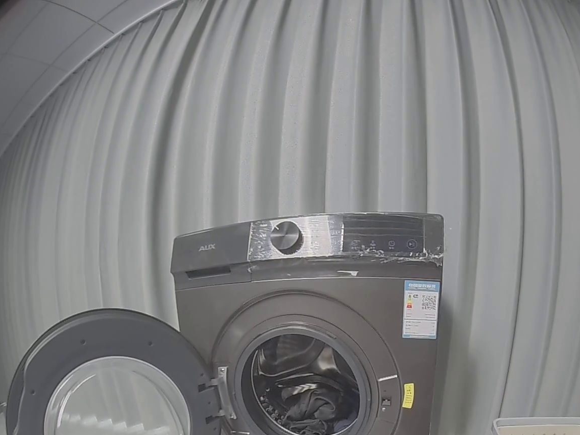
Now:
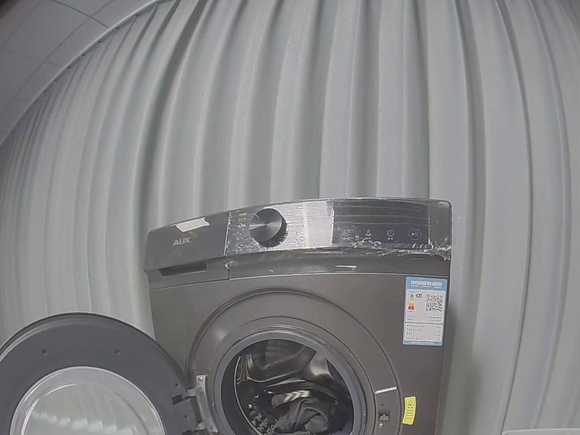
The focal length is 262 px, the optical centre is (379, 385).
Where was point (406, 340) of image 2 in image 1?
[405, 334]
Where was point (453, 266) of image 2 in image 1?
[447, 269]
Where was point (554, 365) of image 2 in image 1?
[547, 360]
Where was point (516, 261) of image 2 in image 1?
[508, 263]
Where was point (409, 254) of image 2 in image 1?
[407, 261]
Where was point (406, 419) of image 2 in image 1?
[406, 403]
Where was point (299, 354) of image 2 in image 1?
[308, 350]
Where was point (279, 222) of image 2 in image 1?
[296, 233]
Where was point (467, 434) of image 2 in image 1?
[465, 423]
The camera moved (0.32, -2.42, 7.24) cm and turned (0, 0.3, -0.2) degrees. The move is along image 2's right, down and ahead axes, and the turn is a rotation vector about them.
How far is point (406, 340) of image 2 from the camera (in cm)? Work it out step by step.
In image 1: (405, 334)
Lens distortion: small
Corrected for the turn = (405, 334) rotated by (0, -0.3, 0.2) degrees = (404, 334)
Disparity in y = 334 - 340 = -6 px, too small to triangulate
Depth ≈ 43.7 cm
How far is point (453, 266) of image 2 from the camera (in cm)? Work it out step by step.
In image 1: (447, 269)
Lens distortion: too large to triangulate
Depth ≈ 87.6 cm
